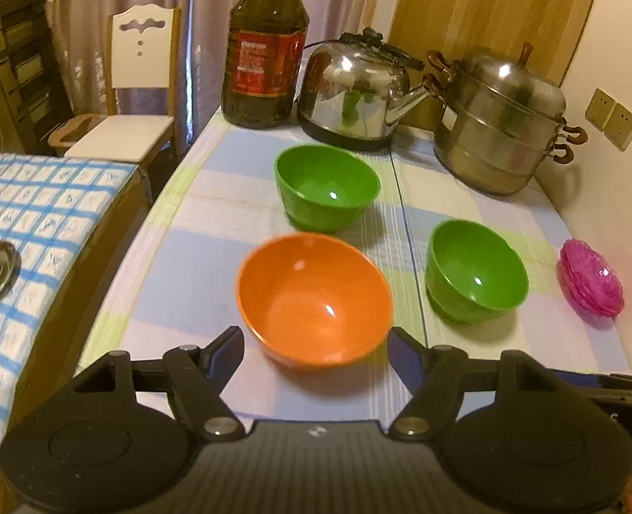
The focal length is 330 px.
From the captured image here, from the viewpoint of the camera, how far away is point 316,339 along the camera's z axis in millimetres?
342

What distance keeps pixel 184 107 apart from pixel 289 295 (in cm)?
156.7

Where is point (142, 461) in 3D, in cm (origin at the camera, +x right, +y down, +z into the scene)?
(-3.2, 3.8, 4.5)

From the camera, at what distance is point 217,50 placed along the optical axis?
4.361 feet

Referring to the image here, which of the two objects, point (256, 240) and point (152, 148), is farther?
point (152, 148)

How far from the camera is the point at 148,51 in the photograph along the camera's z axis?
1067mm

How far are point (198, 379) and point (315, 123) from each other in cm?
61.9

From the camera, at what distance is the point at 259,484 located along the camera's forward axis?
1.74 inches

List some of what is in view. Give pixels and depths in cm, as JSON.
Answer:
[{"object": "steel kettle", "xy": [356, 97], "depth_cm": 56.6}, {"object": "chair", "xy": [125, 121], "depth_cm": 120.6}, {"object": "orange bowl", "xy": [314, 298], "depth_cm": 36.7}, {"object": "oil bottle", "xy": [264, 56], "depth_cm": 50.7}, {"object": "stacked steamer pot", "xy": [500, 121], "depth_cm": 50.7}]

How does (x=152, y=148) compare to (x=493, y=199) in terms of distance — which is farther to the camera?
(x=152, y=148)

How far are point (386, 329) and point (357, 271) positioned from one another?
82 mm

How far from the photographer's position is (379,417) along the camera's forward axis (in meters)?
0.303

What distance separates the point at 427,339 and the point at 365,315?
10.7cm

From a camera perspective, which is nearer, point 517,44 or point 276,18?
point 276,18

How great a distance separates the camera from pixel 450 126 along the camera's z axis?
597mm

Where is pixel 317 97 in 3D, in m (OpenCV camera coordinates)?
(0.003, -0.313, 0.588)

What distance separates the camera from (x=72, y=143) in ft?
4.523

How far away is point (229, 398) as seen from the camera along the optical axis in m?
0.290
